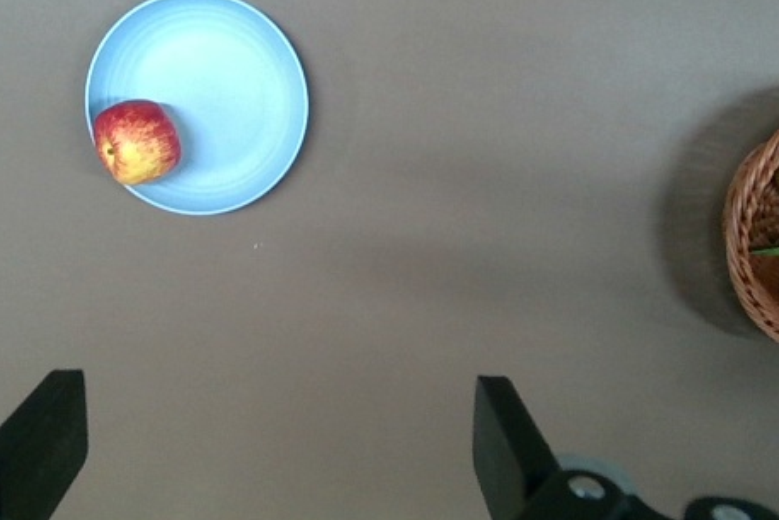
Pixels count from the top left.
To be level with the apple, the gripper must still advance 393 mm.
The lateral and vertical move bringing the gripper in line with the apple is 145 mm left and 47 mm up.
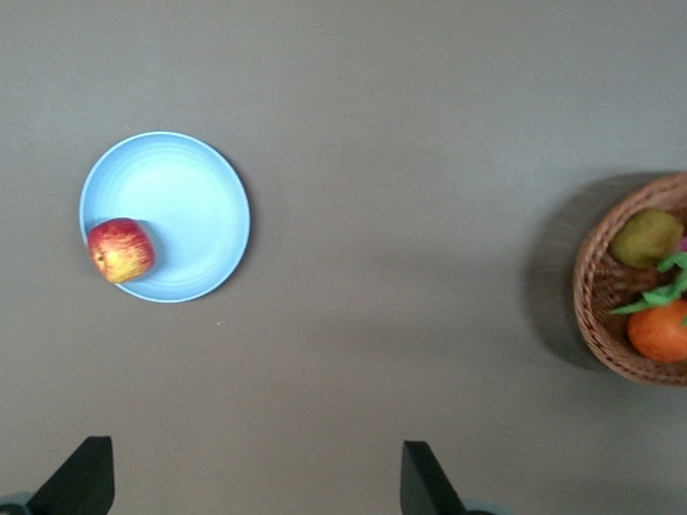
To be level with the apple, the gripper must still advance 383 mm.
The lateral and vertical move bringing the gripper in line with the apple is 175 mm left and 70 mm up.
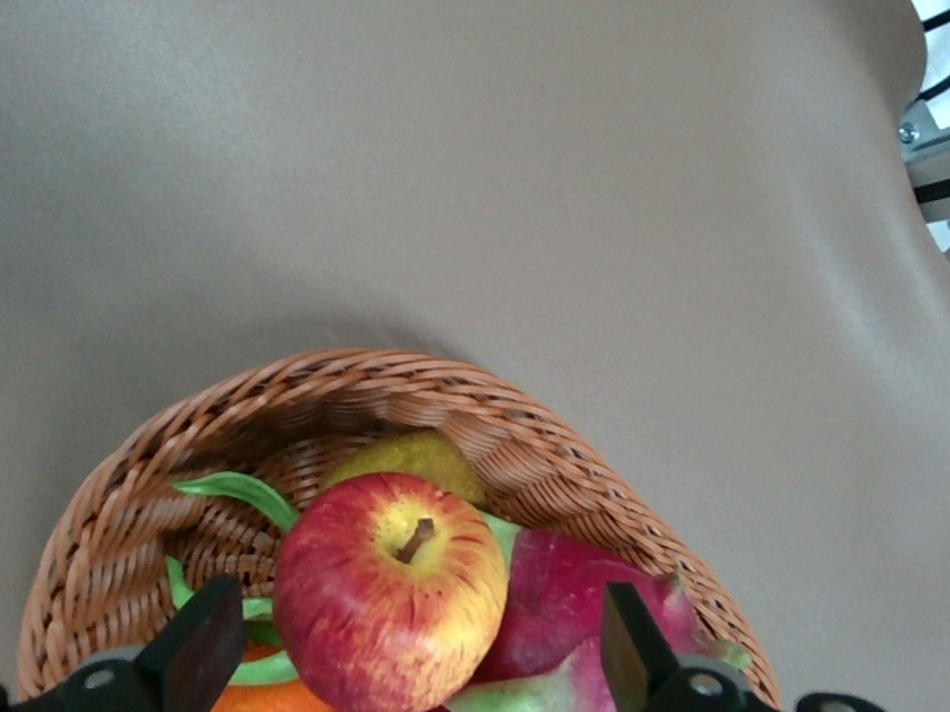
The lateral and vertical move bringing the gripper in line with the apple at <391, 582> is 9 mm left and 8 mm up.
